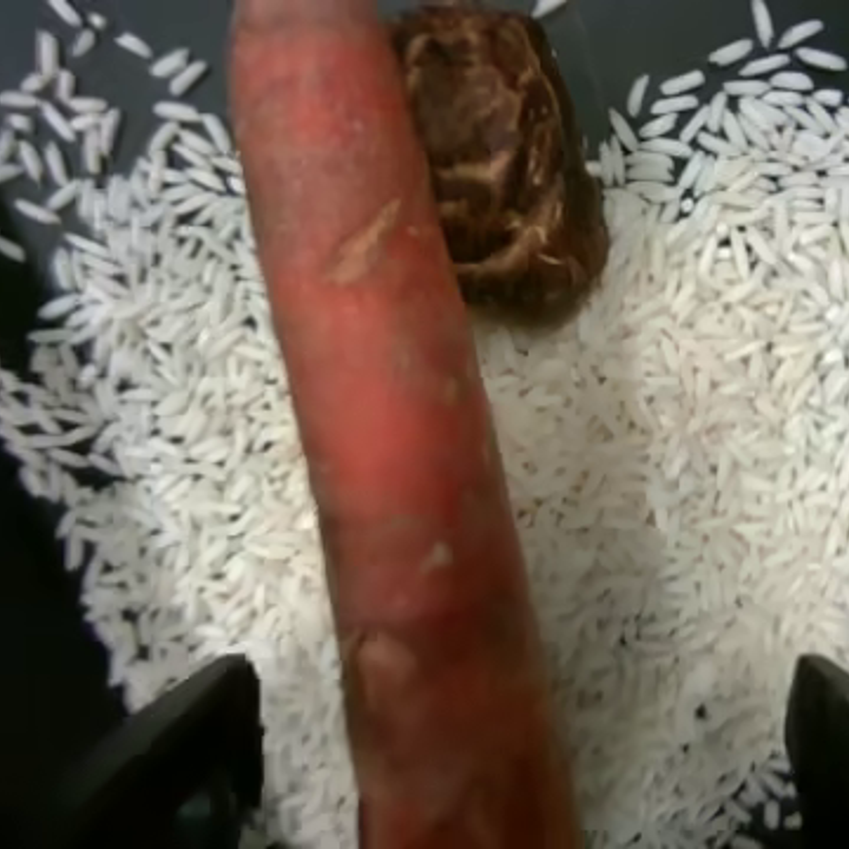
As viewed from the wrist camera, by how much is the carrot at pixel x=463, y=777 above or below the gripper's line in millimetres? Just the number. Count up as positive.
-3
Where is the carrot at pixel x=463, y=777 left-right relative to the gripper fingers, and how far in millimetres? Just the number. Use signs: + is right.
-7
